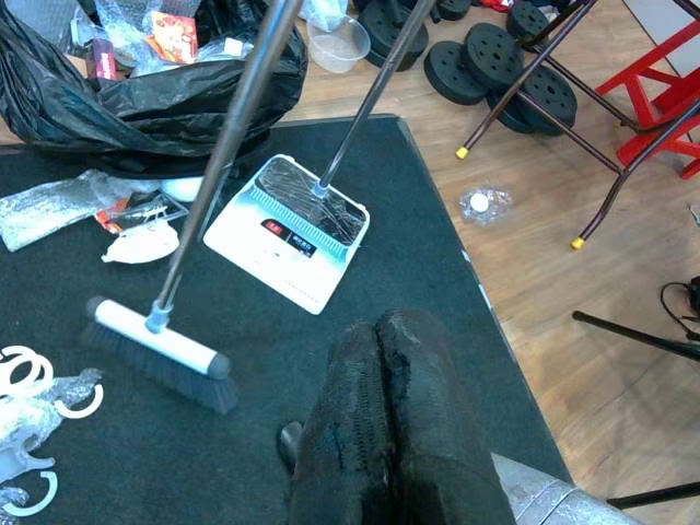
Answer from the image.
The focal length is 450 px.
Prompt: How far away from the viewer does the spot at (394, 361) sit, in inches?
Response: Approximately 3.1 inches.

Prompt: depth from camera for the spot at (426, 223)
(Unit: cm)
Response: Approximately 100.2 centimetres.

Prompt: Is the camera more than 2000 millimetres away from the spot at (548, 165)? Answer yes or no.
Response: No.

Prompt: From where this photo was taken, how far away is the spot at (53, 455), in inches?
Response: Approximately 23.7 inches.

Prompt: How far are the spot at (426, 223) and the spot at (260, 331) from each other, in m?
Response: Approximately 0.451 metres.

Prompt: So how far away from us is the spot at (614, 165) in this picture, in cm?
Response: Approximately 115.5 centimetres.

